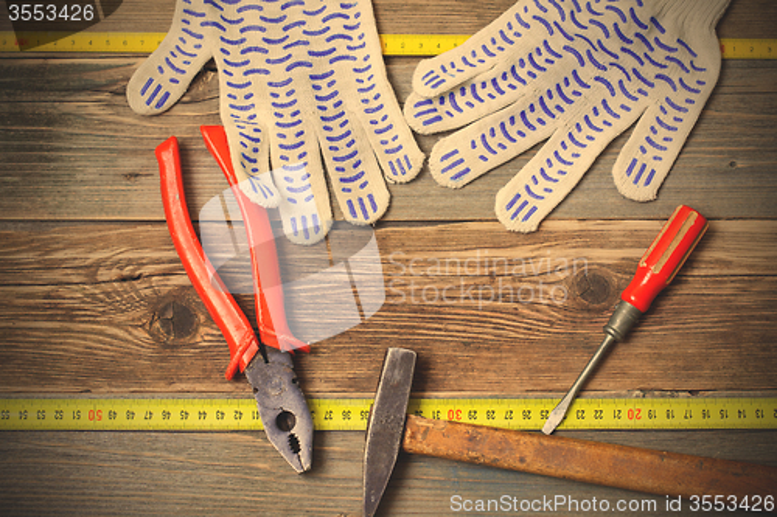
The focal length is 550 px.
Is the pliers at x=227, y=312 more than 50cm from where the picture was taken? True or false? false
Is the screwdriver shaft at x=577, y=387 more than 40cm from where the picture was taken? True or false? false
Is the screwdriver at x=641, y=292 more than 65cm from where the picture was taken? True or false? false
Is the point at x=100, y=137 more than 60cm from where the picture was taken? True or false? false
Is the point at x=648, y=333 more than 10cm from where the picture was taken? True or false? true
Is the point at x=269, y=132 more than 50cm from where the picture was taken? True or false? false
